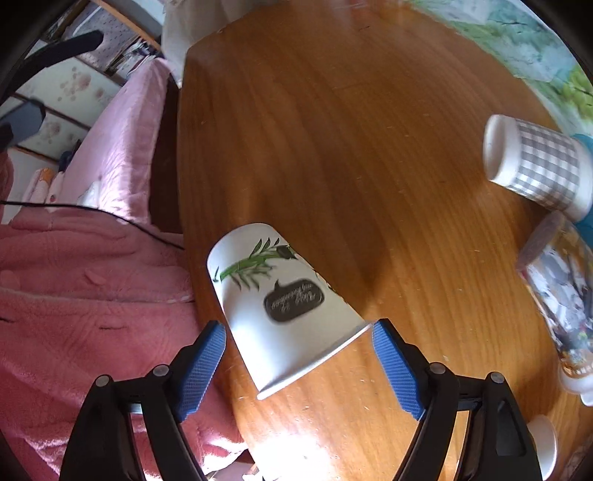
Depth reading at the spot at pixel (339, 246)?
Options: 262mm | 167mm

167mm

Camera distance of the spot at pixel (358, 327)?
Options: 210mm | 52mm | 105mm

105mm

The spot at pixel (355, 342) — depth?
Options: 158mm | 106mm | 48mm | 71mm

158mm

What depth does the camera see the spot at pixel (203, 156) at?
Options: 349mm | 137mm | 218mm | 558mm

218mm

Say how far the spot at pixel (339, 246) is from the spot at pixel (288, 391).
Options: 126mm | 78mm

126mm

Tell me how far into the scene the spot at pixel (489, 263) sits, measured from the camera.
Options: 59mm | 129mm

129mm

